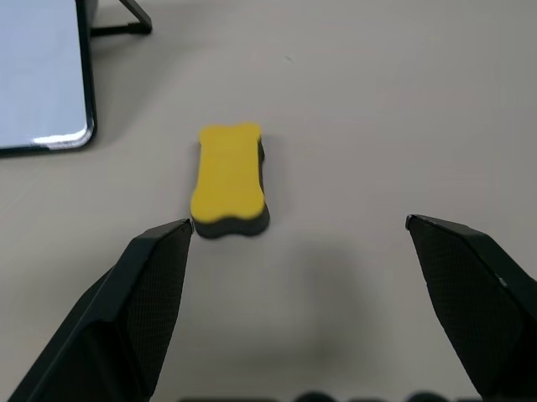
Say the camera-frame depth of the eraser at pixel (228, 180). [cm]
I'd say 17.1 centimeters.
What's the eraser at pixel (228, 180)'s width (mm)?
Roughly 35 millimeters.
